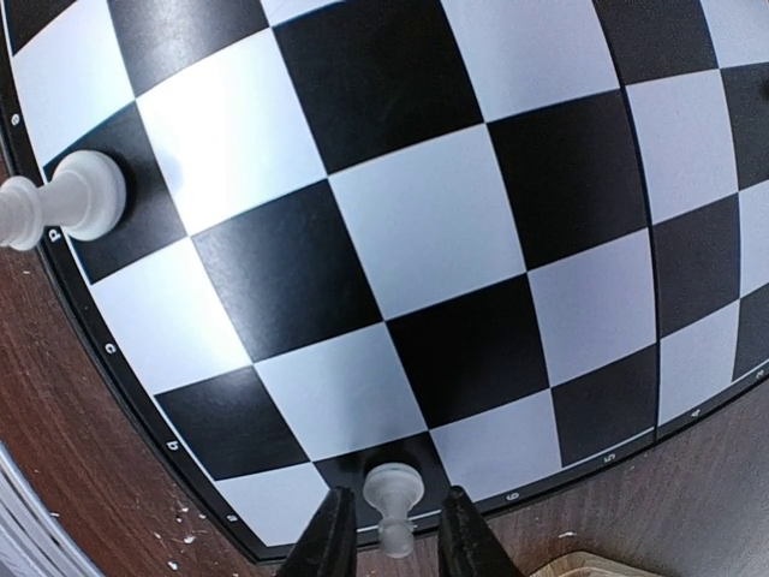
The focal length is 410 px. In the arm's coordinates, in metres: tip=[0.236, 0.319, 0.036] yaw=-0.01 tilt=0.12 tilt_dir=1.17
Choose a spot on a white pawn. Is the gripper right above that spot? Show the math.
White pawn: at (393, 487)
Where the gripper would land: (397, 504)
Gap right in the image ≈ -0.001 m
Gap up in the image ≈ 0.003 m
Image right, in the arm's axes = (cos(yaw), sin(yaw)) = (cos(-0.01), sin(-0.01)) = (1.000, -0.010)
Image up, in the arm's axes = (-sin(yaw), cos(yaw)) = (0.010, 1.000)
Move = gap right × image right + gap up × image up = -0.001 × (1.000, -0.010) + 0.003 × (0.010, 1.000) = (-0.001, 0.003) m
Target = tip + move = (0.236, 0.319) + (-0.001, 0.003) = (0.235, 0.322) m
Length of the move = √((-0.001)² + 0.003²) = 0.003 m
Lined up (within 0.02 m)? 0.003 < 0.02, so yes
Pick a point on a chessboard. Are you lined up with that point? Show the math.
Chessboard: at (447, 237)
Where the gripper would land: (397, 504)
Gap right in the image ≈ 0.011 m
Gap up in the image ≈ 0.064 m
Image right, in the arm's axes = (cos(yaw), sin(yaw)) = (cos(-0.01), sin(-0.01)) = (1.000, -0.010)
Image up, in the arm's axes = (-sin(yaw), cos(yaw)) = (0.010, 1.000)
Move = gap right × image right + gap up × image up = 0.011 × (1.000, -0.010) + 0.064 × (0.010, 1.000) = (0.012, 0.064) m
Target = tip + move = (0.236, 0.319) + (0.012, 0.064) = (0.248, 0.383) m
Length of the move = √(0.012² + 0.064²) = 0.065 m
Lined up (within 0.02 m)? 0.065 ≥ 0.02, so no
